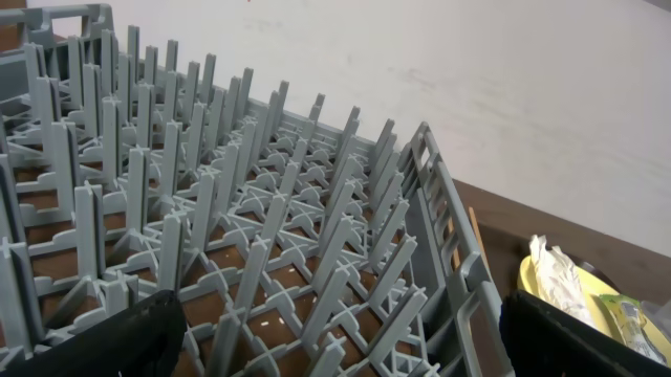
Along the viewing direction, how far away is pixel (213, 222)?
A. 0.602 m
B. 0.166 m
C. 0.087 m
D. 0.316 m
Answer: D.
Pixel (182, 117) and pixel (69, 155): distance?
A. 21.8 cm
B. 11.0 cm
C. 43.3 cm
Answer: A.
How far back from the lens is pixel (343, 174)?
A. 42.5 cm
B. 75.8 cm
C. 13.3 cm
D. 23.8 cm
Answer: A.
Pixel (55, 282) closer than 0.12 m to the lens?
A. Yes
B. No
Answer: B.
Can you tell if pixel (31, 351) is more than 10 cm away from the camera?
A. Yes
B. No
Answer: A.
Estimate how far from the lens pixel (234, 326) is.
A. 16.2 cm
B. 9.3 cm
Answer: A.
